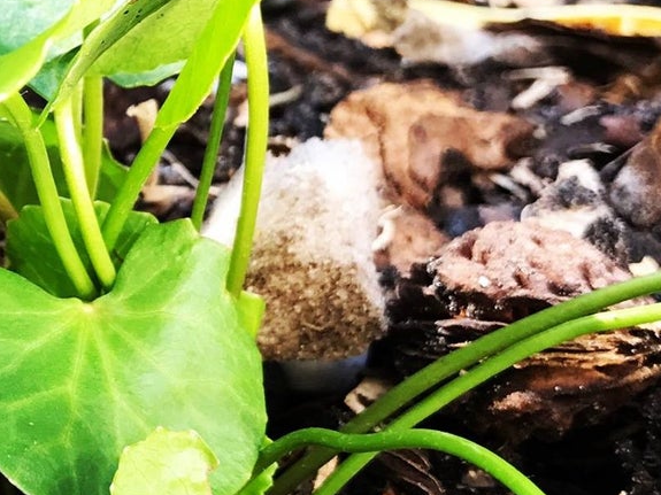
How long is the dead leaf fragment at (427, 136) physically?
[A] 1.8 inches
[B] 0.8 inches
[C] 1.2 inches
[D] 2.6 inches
C
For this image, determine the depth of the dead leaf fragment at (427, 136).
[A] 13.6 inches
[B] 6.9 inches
A
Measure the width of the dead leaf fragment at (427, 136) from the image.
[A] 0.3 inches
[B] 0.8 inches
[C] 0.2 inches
B
